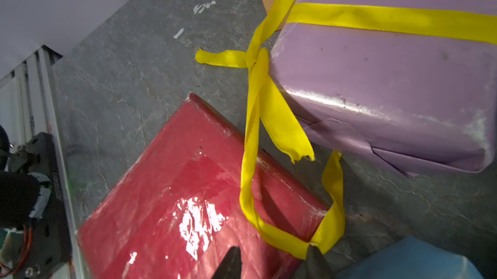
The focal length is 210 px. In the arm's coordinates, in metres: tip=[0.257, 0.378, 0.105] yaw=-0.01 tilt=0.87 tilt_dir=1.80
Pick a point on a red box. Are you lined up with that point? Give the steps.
Red box: pixel (165, 226)
Spot straight below the gripper: (280, 256)
Offset right in the image ≈ -0.078 m
Offset up in the image ≈ 0.013 m
Image right, in the arm's axes = (cos(yaw), sin(yaw)) = (cos(-0.01), sin(-0.01)) = (1.000, -0.010)
Image up, in the arm's axes = (-sin(yaw), cos(yaw)) = (0.010, 1.000)
Move = offset right × image right + offset up × image up = -0.078 × (1.000, -0.010) + 0.013 × (0.010, 1.000) = (-0.078, 0.014) m
New position = tip + move = (0.257, 0.378) + (-0.078, 0.014) = (0.179, 0.392) m
Length of the move = √((-0.078)² + 0.014²) = 0.079 m
Lined up (within 0.02 m)? 0.079 ≥ 0.02, so no
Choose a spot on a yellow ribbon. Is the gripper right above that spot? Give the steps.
Yellow ribbon: pixel (437, 23)
Spot straight below the gripper: (280, 256)
Offset right in the image ≈ 0.099 m
Offset up in the image ≈ 0.121 m
Image right, in the arm's axes = (cos(yaw), sin(yaw)) = (cos(-0.01), sin(-0.01)) = (1.000, -0.010)
Image up, in the arm's axes = (-sin(yaw), cos(yaw)) = (0.010, 1.000)
Move = offset right × image right + offset up × image up = 0.099 × (1.000, -0.010) + 0.121 × (0.010, 1.000) = (0.100, 0.120) m
New position = tip + move = (0.257, 0.378) + (0.100, 0.120) = (0.357, 0.498) m
Length of the move = √(0.100² + 0.120²) = 0.156 m
Lined up (within 0.02 m)? 0.156 ≥ 0.02, so no
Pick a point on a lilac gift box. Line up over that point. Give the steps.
Lilac gift box: pixel (393, 98)
Spot straight below the gripper: (280, 256)
Offset right in the image ≈ 0.066 m
Offset up in the image ≈ 0.077 m
Image right, in the arm's axes = (cos(yaw), sin(yaw)) = (cos(-0.01), sin(-0.01)) = (1.000, -0.010)
Image up, in the arm's axes = (-sin(yaw), cos(yaw)) = (0.010, 1.000)
Move = offset right × image right + offset up × image up = 0.066 × (1.000, -0.010) + 0.077 × (0.010, 1.000) = (0.067, 0.076) m
New position = tip + move = (0.257, 0.378) + (0.067, 0.076) = (0.324, 0.454) m
Length of the move = √(0.067² + 0.076²) = 0.101 m
Already lined up (within 0.02 m)? 0.101 ≥ 0.02, so no
